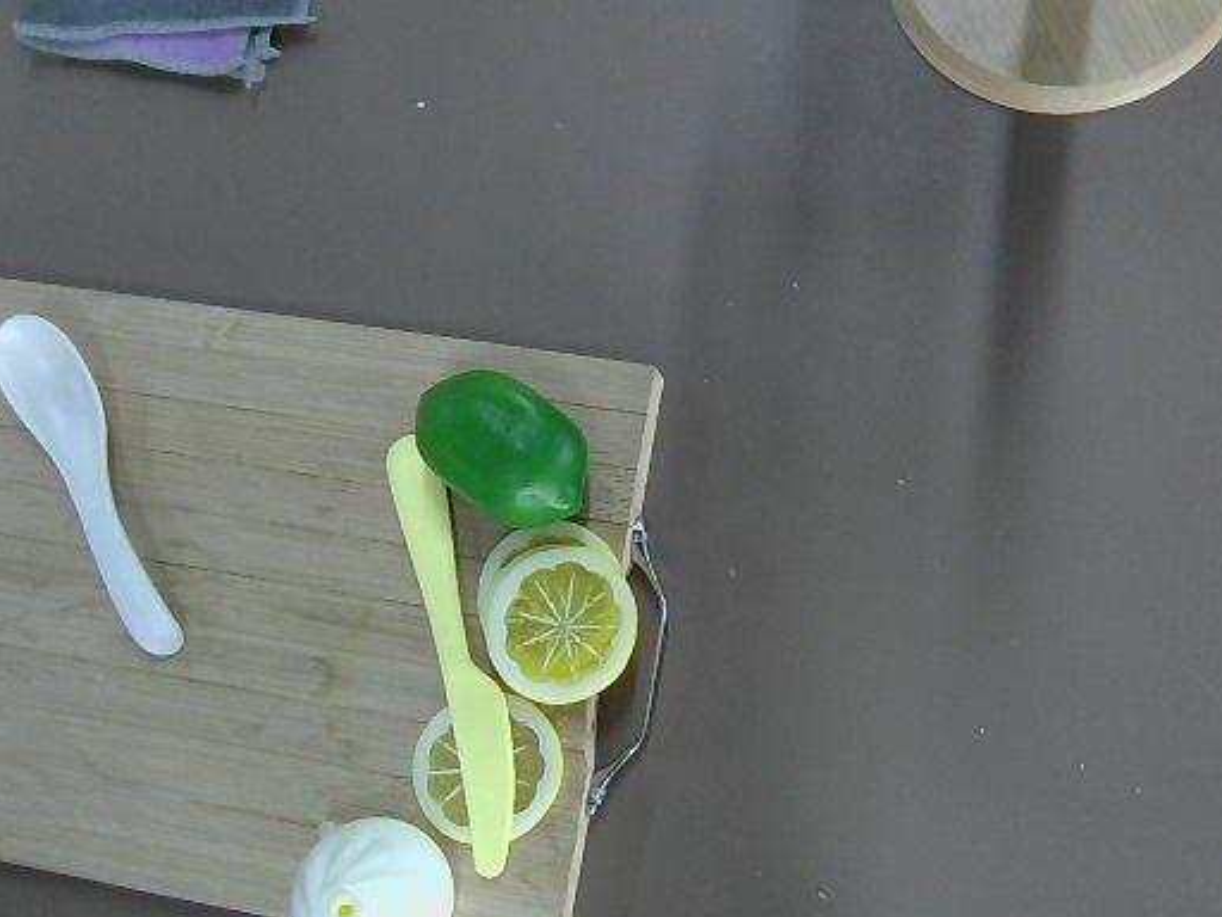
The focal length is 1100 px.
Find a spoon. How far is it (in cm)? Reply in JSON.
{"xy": [46, 383], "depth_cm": 44.5}
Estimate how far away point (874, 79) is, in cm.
45.4
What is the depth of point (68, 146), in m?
0.489
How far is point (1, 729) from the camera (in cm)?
44.9
